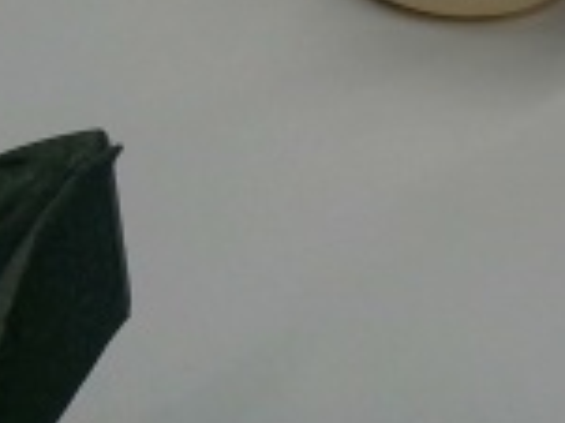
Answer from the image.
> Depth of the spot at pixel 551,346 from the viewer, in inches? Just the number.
8
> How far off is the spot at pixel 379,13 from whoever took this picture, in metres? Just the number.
0.32
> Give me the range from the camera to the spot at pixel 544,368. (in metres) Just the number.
0.19
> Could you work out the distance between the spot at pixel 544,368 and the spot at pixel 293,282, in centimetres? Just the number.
7
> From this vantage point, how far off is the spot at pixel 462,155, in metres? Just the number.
0.25
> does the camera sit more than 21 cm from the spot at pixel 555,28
Yes
